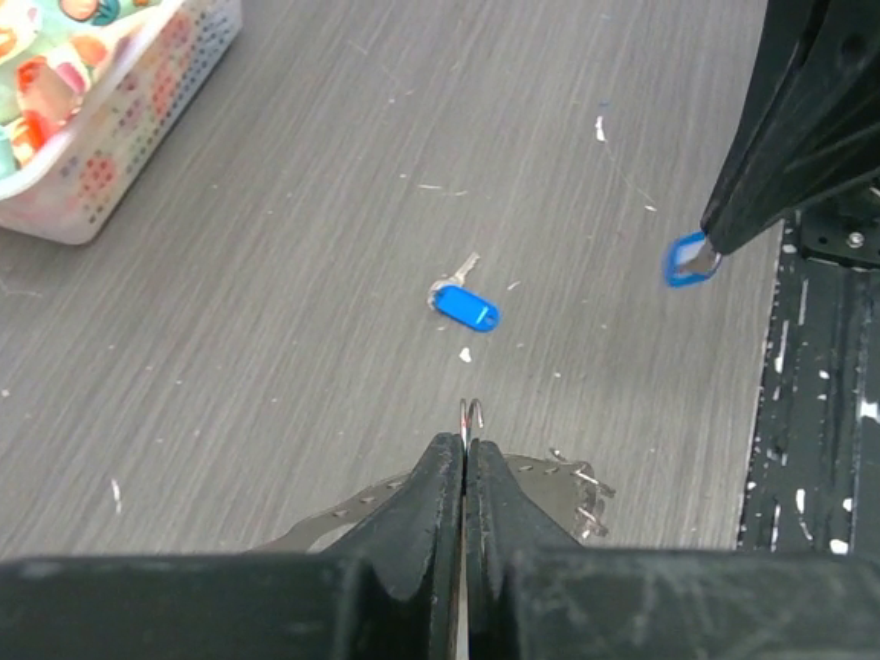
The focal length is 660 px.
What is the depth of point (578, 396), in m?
0.432
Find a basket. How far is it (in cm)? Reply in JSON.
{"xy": [55, 199], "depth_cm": 44.7}
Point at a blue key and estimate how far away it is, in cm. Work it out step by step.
Position in the image: (456, 301)
Edge pixels: (436, 292), (497, 323)
Span in the image = √((497 - 436)² + (323 - 292)²) = 68 px
Real span ≈ 4.9 cm
Depth = focal length × real span / span in the image = 660 × 4.9 / 68 = 47.6 cm
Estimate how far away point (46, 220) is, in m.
0.463
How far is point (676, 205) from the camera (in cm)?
49.9
